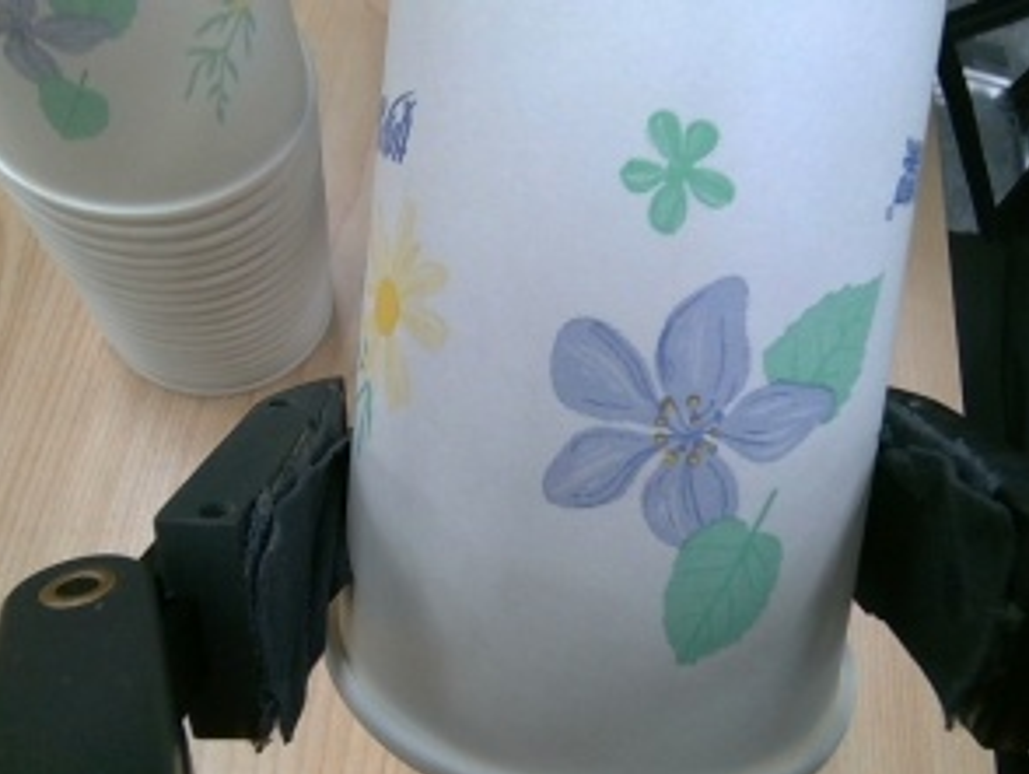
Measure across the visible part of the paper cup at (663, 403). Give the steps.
Actual size ≈ 5.2 cm
Edge pixels: (363, 374), (875, 424)
Size in pixels = √((875 - 363)² + (424 - 374)²) = 514 px
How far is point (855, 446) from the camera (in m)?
0.075
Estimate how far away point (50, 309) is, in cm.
24.0
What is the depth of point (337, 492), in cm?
9.0
